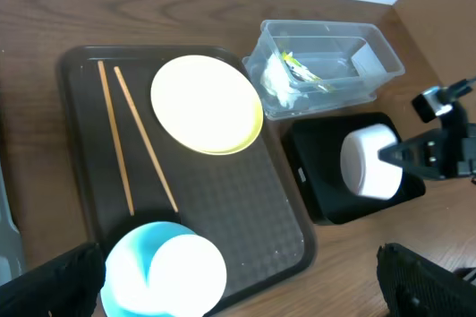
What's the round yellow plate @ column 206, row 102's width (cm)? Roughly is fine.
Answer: 19 cm
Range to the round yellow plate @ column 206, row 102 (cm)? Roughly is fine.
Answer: 48 cm
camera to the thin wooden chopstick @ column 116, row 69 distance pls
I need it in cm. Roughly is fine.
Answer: 44 cm
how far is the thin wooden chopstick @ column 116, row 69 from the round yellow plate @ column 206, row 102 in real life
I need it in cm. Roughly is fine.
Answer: 14 cm
